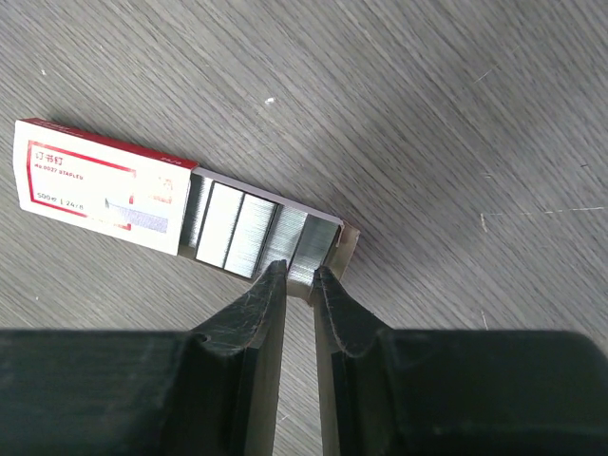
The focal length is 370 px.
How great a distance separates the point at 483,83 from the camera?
12.9 centimetres

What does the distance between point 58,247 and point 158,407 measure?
0.17m

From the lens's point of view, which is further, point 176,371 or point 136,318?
point 136,318

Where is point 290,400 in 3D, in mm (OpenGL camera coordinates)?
(-8, -90, -193)

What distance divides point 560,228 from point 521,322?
4.5 centimetres

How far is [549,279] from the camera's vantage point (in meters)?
0.15

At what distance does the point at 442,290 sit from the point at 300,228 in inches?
2.63

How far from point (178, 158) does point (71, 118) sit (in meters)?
0.05

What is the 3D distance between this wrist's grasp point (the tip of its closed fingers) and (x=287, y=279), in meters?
0.01

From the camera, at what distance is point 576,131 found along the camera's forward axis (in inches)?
5.14

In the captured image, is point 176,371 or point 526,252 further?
point 526,252

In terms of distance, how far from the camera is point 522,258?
150mm

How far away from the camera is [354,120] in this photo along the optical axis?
13.8 centimetres

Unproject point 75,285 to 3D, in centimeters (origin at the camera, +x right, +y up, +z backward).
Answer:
(-11.4, -2.9, -18.2)

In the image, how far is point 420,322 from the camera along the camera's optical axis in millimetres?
167

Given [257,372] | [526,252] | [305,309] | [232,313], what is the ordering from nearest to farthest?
[257,372], [232,313], [526,252], [305,309]

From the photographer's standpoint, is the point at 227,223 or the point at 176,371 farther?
the point at 227,223

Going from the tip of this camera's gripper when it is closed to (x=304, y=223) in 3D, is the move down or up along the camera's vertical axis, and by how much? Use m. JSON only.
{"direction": "up", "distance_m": 0.020}

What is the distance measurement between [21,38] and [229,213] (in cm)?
10.3

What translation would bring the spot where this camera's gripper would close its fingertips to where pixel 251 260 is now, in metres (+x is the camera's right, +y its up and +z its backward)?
(-0.020, 0.004, -0.010)

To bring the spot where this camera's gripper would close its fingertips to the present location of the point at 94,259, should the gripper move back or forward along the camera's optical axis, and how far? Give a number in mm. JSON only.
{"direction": "forward", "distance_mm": 26}

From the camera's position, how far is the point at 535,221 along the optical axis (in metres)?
0.14

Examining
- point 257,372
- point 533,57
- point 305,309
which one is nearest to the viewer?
point 257,372

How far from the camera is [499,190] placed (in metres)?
0.14

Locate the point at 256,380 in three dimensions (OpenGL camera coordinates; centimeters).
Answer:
(-0.9, -2.9, -7.1)

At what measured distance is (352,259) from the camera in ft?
0.52
